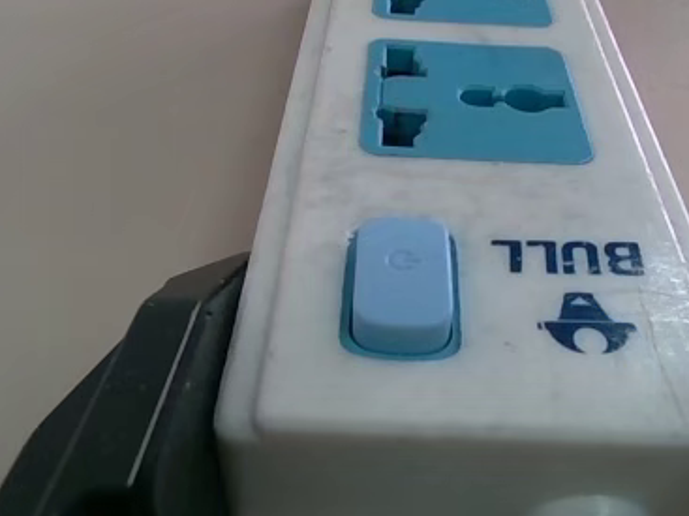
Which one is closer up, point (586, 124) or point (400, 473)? Point (400, 473) is closer to the camera.
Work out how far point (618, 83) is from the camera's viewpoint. Estimated at 117 millimetres.
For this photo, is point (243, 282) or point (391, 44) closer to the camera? Looks like point (243, 282).
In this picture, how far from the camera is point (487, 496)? Estimated at 77 millimetres.
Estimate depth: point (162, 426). It's roughly 65 millimetres from the lens.
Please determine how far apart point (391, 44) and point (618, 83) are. I'd say 38 millimetres.
